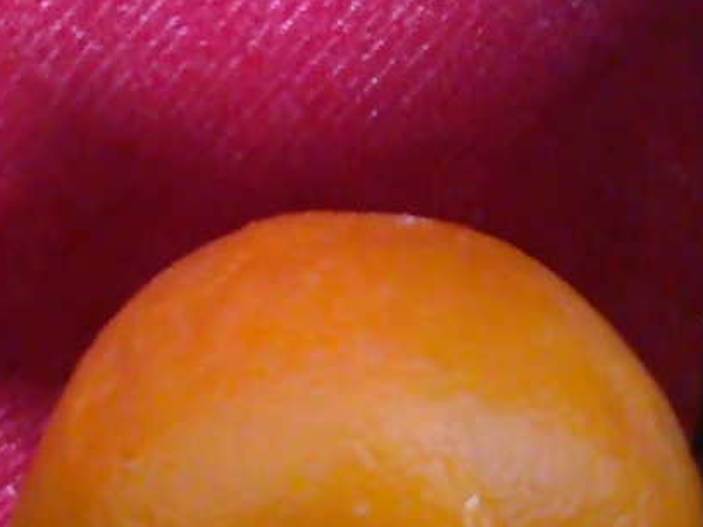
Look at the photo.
Input: Which way is the orange fruit at pixel (362, 405) from the fingertips, left or right, and how far?
Output: It comes to 6 millimeters to the right.
